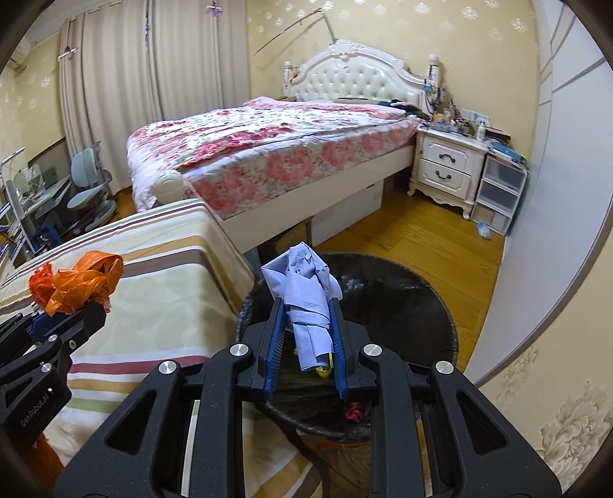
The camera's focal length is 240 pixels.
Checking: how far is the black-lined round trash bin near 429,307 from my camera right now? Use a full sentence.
The black-lined round trash bin near 429,307 has a depth from the camera of 11.3 inches.

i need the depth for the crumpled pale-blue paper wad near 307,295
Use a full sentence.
The distance from the camera to the crumpled pale-blue paper wad near 307,295 is 4.4 inches.

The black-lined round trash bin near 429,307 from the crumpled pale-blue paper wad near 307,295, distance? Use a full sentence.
A string stretched from the black-lined round trash bin near 429,307 to the crumpled pale-blue paper wad near 307,295 would measure 9.8 inches.

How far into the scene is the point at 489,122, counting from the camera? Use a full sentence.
From the lens, the point at 489,122 is about 49.1 inches away.

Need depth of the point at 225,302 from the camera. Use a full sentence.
The distance from the camera to the point at 225,302 is 12.2 inches.

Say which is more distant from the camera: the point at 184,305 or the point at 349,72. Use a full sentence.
Given the point at 184,305 and the point at 349,72, the farther one from the lens is the point at 349,72.

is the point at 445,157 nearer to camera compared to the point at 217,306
No.

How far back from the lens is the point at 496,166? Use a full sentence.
Looking through the camera, the point at 496,166 is about 44.6 inches away.

